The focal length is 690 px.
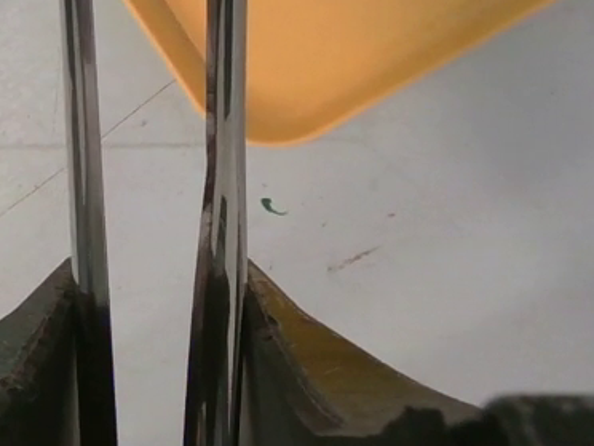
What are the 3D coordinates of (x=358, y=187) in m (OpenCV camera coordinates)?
(0.024, -0.015, 0.294)

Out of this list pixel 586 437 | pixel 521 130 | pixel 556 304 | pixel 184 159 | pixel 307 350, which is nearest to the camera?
pixel 586 437

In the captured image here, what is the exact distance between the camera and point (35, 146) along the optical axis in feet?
0.846

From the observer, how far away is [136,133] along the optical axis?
264mm

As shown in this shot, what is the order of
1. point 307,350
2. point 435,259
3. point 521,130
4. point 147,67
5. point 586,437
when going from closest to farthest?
1. point 586,437
2. point 307,350
3. point 147,67
4. point 521,130
5. point 435,259

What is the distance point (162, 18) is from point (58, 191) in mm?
84

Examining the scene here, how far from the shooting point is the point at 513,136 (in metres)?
0.296

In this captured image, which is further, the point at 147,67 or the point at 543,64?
the point at 543,64

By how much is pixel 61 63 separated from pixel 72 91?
0.47 inches

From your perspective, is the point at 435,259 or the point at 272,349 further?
the point at 435,259

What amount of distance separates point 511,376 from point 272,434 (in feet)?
0.970

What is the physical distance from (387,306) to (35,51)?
0.190 m

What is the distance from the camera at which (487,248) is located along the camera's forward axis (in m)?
0.322

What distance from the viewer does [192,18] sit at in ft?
0.797

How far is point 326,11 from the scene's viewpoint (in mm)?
252

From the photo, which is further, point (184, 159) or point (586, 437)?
point (184, 159)

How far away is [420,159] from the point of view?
0.293 m

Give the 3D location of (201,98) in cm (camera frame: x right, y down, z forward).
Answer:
(-3.6, -4.7, 25.5)

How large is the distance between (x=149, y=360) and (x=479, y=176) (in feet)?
0.548

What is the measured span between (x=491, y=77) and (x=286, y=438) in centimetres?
22.9

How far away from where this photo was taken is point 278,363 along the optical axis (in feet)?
0.294

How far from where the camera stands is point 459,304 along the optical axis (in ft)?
1.100

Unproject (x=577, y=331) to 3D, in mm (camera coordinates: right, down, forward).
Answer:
(128, 50, 355)
